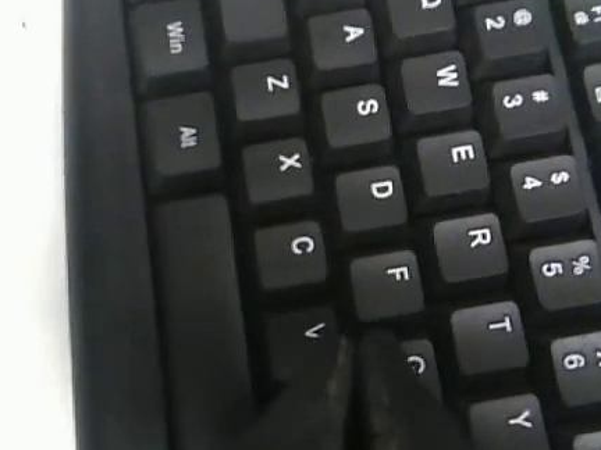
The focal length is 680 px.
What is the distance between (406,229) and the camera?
0.474 feet

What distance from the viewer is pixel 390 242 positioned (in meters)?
0.14

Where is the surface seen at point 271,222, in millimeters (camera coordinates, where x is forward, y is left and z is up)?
(148, 6, 0)

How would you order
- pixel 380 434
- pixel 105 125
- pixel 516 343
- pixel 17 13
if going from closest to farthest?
pixel 380 434
pixel 516 343
pixel 105 125
pixel 17 13

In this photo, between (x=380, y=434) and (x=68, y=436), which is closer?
(x=380, y=434)

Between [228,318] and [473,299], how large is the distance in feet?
0.17

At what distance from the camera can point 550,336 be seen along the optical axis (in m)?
0.14

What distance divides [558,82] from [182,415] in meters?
0.11

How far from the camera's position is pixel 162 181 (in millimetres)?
152

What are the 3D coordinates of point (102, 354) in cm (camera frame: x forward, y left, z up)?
(14.8, 4.1, -2.7)

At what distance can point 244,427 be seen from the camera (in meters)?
0.14

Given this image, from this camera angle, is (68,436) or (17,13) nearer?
(68,436)

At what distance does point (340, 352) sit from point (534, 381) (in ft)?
0.18

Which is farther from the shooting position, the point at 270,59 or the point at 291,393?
the point at 270,59

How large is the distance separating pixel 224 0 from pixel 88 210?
5.7 cm

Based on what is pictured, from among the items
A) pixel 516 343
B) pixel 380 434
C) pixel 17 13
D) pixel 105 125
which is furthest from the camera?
pixel 17 13

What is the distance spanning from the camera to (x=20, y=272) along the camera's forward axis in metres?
0.17

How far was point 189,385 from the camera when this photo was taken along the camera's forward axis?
0.464 ft

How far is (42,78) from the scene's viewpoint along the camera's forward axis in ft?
0.59

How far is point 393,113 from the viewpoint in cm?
15.2

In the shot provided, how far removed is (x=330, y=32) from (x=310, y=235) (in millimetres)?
47

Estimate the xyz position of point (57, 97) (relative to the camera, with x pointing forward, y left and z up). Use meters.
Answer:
(0.178, 0.061, 0.032)
